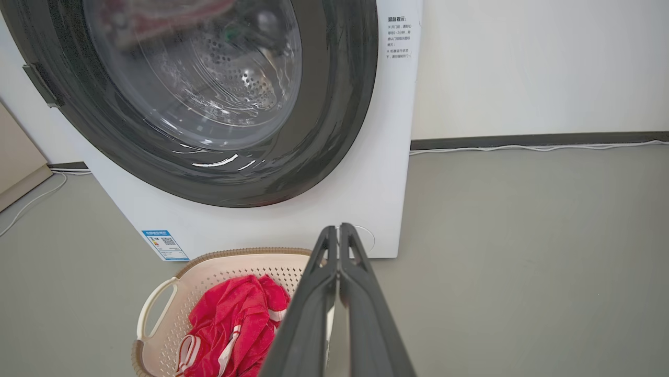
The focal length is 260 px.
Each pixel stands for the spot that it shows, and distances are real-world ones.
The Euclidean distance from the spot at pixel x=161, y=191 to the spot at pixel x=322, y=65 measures 407 mm.
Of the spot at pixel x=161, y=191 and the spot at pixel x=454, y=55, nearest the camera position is the spot at pixel x=161, y=191.
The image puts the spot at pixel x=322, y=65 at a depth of 310 mm.
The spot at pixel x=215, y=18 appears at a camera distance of 346 mm.
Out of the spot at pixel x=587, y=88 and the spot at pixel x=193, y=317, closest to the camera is the spot at pixel x=193, y=317.
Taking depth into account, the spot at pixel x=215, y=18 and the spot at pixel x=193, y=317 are 498 mm apart.
